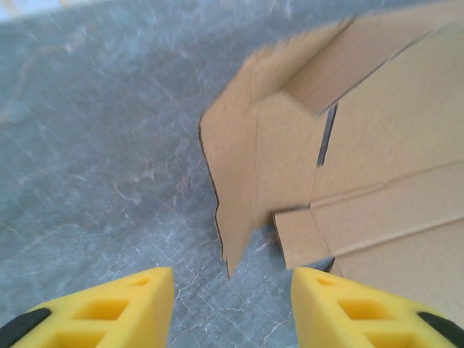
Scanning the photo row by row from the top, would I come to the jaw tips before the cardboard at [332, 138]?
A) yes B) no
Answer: B
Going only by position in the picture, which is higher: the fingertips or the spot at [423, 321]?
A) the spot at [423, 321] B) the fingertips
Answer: B
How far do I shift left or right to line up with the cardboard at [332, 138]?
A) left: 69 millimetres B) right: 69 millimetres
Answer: B
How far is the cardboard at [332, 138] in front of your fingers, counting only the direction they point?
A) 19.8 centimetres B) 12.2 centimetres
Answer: B
